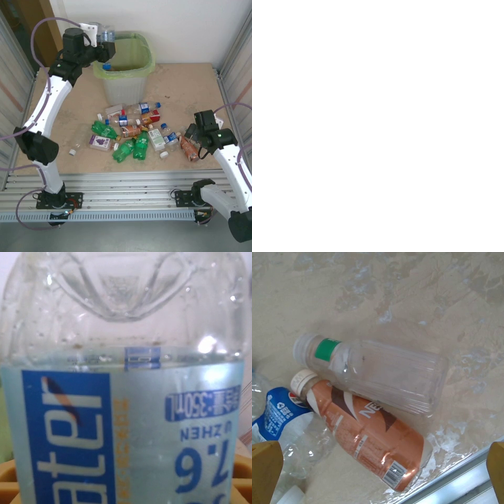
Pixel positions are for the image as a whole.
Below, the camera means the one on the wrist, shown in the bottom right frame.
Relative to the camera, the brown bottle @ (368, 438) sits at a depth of 18.9 cm.
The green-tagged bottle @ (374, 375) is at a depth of 19.1 cm.
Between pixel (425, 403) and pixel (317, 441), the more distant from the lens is pixel (317, 441).
